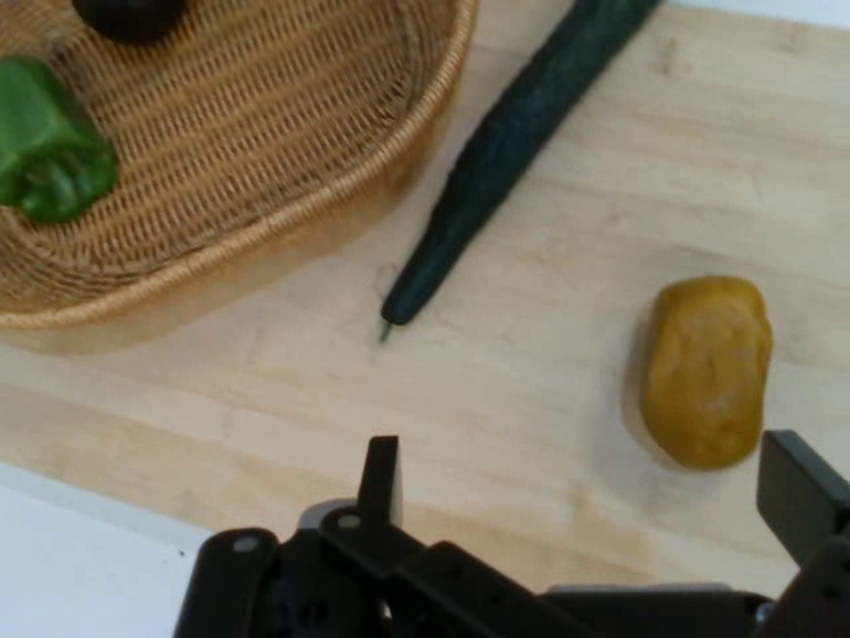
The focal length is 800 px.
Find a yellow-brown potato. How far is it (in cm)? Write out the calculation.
Pixel: (705, 370)
Endpoints: (693, 469), (718, 276)
Span in pixels = √((718 - 693)² + (469 - 276)²) = 195 px
Actual span ≈ 9.1 cm
Distance from the camera = focal length × actual span / span in pixels = 800 × 9.1 / 195 = 37.3 cm
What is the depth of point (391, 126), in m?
0.462
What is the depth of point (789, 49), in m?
0.440
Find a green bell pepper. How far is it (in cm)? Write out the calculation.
Pixel: (48, 138)
Endpoints: (59, 80), (59, 222)
Span in pixels = 222 - 80 = 142 px
Actual span ≈ 8.0 cm
Distance from the camera = focal length × actual span / span in pixels = 800 × 8.0 / 142 = 45.1 cm
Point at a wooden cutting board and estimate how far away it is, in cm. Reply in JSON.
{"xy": [559, 386], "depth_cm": 42.5}
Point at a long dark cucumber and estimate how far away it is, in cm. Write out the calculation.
Pixel: (513, 146)
Endpoints: (474, 130), (526, 170)
Span in pixels = √((526 - 474)² + (170 - 130)²) = 66 px
Actual span ≈ 3.5 cm
Distance from the camera = focal length × actual span / span in pixels = 800 × 3.5 / 66 = 42.4 cm
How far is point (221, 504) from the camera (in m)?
0.447
